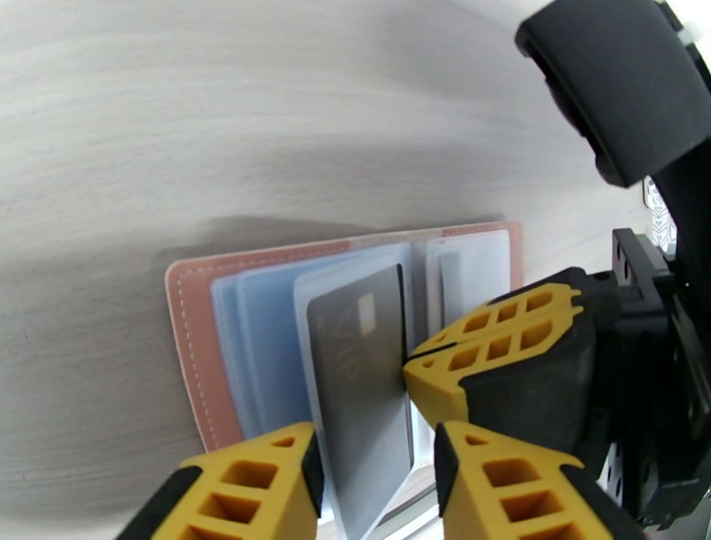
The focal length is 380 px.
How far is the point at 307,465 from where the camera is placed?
0.07 m

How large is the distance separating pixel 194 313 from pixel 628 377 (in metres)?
0.12

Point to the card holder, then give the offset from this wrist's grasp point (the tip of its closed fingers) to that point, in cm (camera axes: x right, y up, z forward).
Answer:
(191, 338), offset (-5.0, 2.8, 0.0)

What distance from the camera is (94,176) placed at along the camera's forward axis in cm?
7.4

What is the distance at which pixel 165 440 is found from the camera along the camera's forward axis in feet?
0.28

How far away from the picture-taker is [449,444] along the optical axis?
7.7cm

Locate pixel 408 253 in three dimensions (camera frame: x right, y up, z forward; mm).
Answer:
(14, 3, 133)

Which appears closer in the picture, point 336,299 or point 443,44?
point 336,299

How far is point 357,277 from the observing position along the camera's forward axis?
0.11 metres

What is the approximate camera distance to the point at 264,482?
2.77 inches

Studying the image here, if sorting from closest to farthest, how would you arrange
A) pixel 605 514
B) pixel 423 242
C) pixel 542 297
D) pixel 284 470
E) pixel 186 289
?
pixel 605 514 → pixel 284 470 → pixel 186 289 → pixel 542 297 → pixel 423 242

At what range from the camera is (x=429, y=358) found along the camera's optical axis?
11.9cm

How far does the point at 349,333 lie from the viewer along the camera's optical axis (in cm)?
10.4

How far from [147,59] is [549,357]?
5.31 inches

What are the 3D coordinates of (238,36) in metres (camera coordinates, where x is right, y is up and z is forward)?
(-0.041, 0.071, 0.095)

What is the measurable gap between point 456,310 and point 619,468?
0.302 ft

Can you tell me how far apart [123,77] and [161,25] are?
0.02 meters

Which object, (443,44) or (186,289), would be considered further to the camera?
(443,44)
